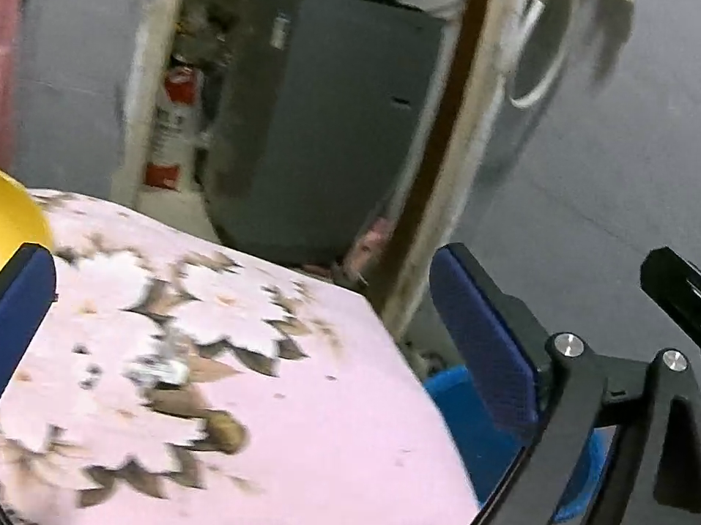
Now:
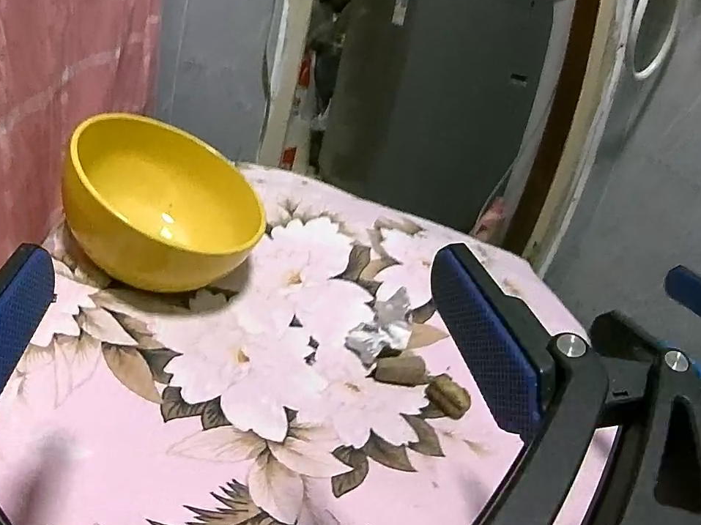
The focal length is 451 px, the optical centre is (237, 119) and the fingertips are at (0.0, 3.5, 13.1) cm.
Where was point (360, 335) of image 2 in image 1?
[135, 366]
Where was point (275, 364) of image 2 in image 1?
[52, 385]
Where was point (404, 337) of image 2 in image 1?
[182, 372]
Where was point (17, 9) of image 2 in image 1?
out of view
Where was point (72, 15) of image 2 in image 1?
out of view
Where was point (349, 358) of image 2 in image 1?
[126, 386]
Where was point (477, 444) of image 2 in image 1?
[246, 481]
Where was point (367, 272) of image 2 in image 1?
[161, 306]
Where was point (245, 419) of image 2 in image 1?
[13, 430]
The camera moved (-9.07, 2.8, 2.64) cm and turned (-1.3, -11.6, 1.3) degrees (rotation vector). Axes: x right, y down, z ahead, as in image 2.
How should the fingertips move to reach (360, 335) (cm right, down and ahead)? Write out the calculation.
Match in image 1: (135, 366)
Lens distortion: too large to triangulate
Depth ≈ 26.7 cm
Right of the camera ≈ 8.1 cm
Down from the camera ≈ 14.3 cm
From the fingertips = (right, down, depth) - fingertips = (8.1, 14.3, 26.7) - (0.0, 3.5, 13.1) = (8.1, 10.8, 13.6) cm
Between the fingers? no
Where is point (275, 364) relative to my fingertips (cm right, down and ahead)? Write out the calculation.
Match in image 1: (52, 385)
Lens distortion: too large to triangulate
Depth ≈ 24.2 cm
Right of the camera ≈ 2.3 cm
Down from the camera ≈ 14.7 cm
From the fingertips = (right, down, depth) - fingertips = (2.3, 14.7, 24.2) - (0.0, 3.5, 13.1) = (2.3, 11.2, 11.1) cm
Between the fingers? no
